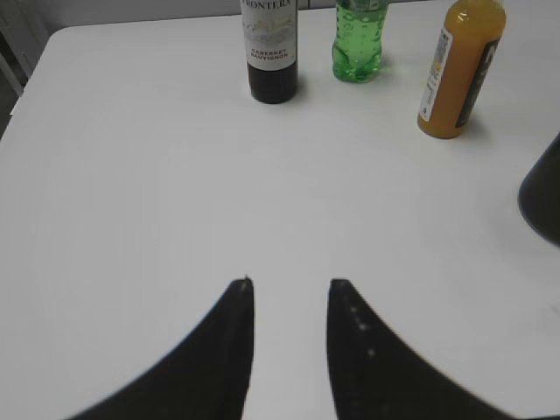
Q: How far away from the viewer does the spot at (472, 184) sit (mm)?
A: 439mm
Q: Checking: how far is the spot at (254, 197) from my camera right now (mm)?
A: 447mm
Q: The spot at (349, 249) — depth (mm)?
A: 398mm
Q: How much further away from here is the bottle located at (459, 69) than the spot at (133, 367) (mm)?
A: 78mm
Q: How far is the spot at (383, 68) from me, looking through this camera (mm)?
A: 576mm
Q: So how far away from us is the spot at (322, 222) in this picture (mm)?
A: 420mm
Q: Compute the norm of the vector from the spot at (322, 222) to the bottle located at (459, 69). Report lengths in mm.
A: 200mm
